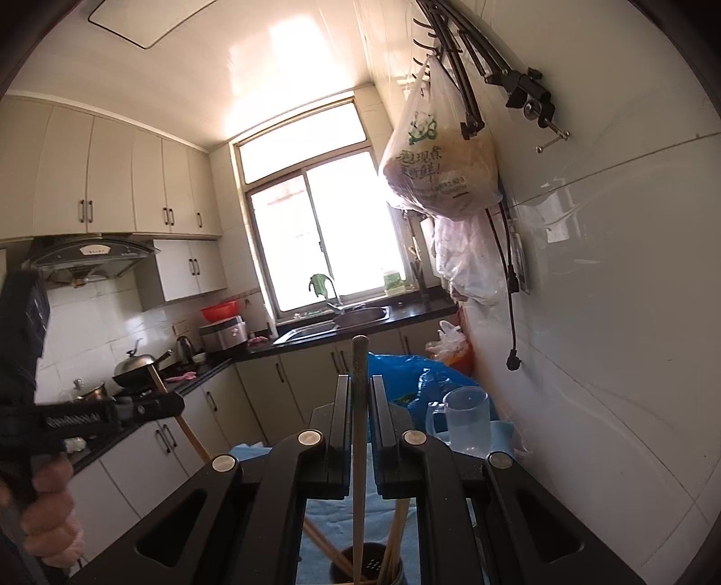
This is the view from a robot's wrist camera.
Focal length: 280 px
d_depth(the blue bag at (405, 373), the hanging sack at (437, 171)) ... 15.9 inches.
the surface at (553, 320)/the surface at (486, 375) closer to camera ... The surface at (553, 320).
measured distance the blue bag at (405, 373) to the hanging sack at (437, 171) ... 23.7 inches.
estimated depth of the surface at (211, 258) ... 79.8 inches.
